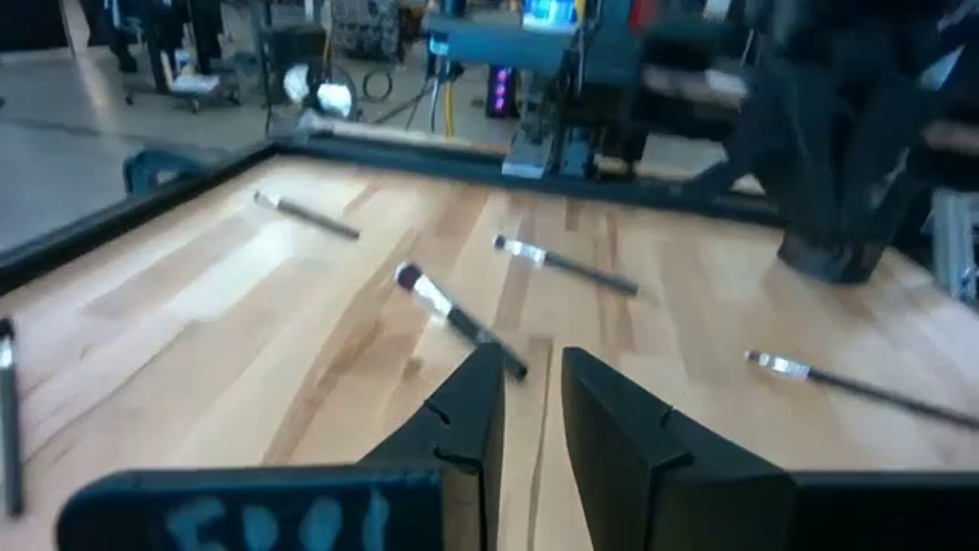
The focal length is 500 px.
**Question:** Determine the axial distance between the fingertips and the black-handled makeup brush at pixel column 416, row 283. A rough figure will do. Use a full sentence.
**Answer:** The approach depth from the fingertips to the black-handled makeup brush at pixel column 416, row 283 is about 26 cm.

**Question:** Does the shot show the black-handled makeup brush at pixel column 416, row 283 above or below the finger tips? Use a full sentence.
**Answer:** The black-handled makeup brush at pixel column 416, row 283 appears above the finger tips in the shot.

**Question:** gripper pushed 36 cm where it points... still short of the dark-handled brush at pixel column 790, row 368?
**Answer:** No

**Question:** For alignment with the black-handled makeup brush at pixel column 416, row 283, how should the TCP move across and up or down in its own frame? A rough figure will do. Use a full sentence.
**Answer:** In the gripper's own frame, pointing the fingers straight at the black-handled makeup brush at pixel column 416, row 283 calls for a shift of 7 cm left and 8 cm down.

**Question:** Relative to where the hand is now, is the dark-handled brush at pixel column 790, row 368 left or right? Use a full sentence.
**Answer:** To line up with the dark-handled brush at pixel column 790, row 368, the gripper must shift right.

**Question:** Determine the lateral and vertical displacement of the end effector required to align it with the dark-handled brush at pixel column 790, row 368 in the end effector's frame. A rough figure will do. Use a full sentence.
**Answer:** The alignment correction needed for the dark-handled brush at pixel column 790, row 368 in the gripper's frame is 19 cm right and 12 cm down.

